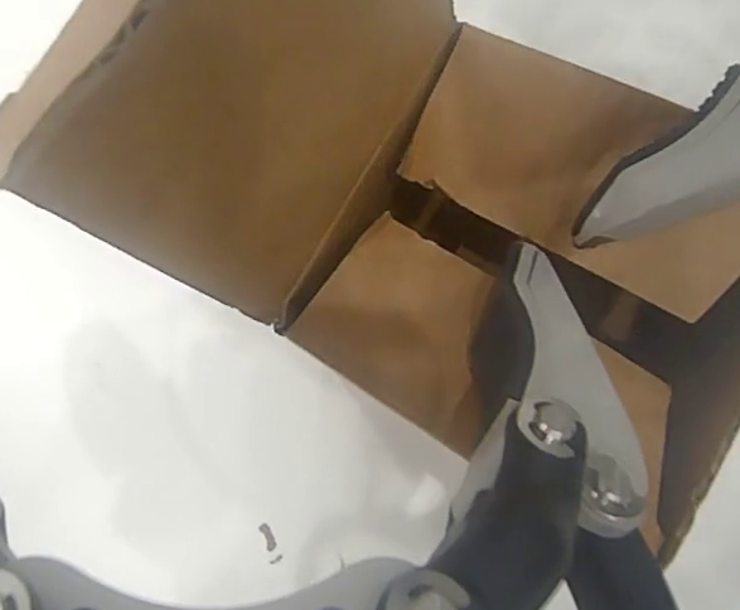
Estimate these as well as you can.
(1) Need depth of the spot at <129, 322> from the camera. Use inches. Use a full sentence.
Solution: Along the camera's viewing axis, the spot at <129, 322> is 8.4 inches out.
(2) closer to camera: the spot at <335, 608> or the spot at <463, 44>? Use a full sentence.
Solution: In the comparison between the spot at <335, 608> and the spot at <463, 44>, the closer to the camera is the spot at <335, 608>.
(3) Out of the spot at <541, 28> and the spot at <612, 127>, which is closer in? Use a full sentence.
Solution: Looking at the spot at <541, 28> and the spot at <612, 127>, what sits nearer the lens is the spot at <612, 127>.
